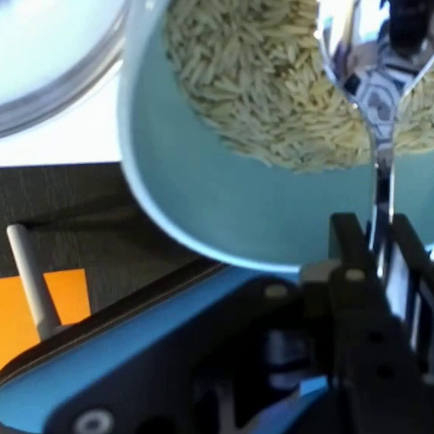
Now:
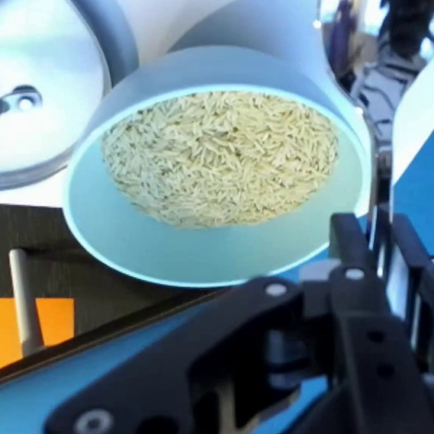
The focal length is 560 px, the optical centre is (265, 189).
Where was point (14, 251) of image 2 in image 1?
[11, 227]
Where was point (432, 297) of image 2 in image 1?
on the gripper
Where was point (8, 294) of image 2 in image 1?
[12, 273]
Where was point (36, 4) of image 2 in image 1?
out of view
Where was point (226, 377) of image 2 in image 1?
on the gripper
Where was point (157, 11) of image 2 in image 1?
out of view
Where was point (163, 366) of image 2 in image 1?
on the gripper
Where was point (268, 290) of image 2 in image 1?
on the gripper
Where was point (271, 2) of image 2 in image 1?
out of view
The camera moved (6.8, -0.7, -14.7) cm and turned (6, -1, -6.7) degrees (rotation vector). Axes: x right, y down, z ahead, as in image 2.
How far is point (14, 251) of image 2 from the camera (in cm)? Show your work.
Match in image 1: (11, 227)
Lens distortion: small
Without the rotation = (11, 227) rotated by (-6, 1, 6.7) degrees = (14, 256)
Disparity in y = 256 - 251 = 5 px, too small to triangulate
Depth by eye ~ 134.4 cm
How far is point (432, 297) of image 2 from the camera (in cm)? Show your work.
Match in image 1: it moves with the camera, so can't triangulate
Depth by eye ~ 12.6 cm
